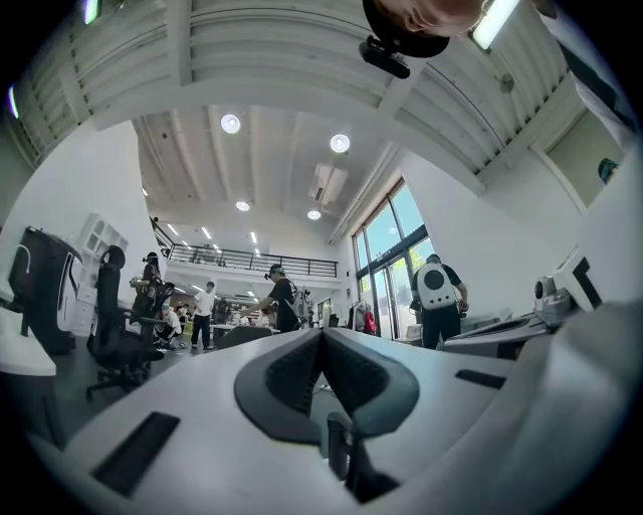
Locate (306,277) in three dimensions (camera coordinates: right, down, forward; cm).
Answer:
(-51.2, 90.9, 605.2)

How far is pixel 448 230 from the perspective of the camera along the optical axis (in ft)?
7.12

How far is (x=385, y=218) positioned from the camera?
14.713 feet

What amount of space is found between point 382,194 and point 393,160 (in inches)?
42.08

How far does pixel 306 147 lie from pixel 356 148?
1553 mm

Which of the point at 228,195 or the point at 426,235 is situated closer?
the point at 426,235

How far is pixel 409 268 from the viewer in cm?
331.1

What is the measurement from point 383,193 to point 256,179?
181.99 inches

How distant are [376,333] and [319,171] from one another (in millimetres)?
5193

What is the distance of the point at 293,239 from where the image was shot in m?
6.59

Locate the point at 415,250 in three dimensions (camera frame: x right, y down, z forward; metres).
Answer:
(2.276, -0.089, 3.239)

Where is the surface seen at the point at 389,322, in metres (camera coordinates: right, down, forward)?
(1.892, 1.839, 3.689)

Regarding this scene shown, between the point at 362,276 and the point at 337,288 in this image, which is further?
the point at 337,288

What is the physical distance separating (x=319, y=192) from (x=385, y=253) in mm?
2758

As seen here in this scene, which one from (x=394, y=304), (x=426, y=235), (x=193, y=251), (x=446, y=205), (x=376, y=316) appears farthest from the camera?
(x=193, y=251)

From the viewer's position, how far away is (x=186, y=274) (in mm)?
4672

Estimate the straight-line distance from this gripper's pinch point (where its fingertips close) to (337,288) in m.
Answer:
6.41

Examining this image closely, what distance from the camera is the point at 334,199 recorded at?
5.45m

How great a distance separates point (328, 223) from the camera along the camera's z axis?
24.081 feet

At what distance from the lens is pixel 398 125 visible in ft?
3.44

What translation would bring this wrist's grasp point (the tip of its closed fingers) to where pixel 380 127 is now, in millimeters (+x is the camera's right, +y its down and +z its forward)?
(543, -1212, 967)

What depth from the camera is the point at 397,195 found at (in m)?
3.98

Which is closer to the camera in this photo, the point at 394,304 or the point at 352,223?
the point at 394,304

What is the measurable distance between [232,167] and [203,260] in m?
3.90

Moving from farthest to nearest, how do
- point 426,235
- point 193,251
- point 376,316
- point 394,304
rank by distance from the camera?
point 193,251 → point 376,316 → point 394,304 → point 426,235

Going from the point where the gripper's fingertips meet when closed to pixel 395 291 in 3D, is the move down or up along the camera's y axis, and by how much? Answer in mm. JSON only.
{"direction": "down", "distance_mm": 922}

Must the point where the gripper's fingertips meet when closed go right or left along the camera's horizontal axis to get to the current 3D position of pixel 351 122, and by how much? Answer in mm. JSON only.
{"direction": "right", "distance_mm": 268}
